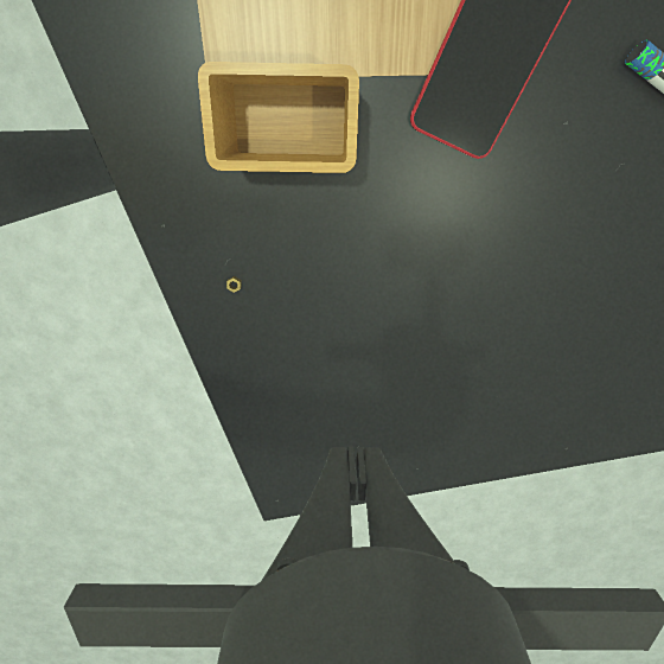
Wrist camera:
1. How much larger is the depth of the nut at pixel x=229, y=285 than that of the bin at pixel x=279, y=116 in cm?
around 6.3 cm
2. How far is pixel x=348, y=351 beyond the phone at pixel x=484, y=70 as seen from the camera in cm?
around 12.1 cm
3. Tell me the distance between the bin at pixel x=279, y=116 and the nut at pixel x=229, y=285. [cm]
around 15.8 cm
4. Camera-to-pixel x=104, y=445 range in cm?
around 141.3 cm
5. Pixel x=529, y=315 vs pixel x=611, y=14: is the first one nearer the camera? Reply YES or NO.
NO
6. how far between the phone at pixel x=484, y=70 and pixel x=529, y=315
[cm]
around 23.2 cm
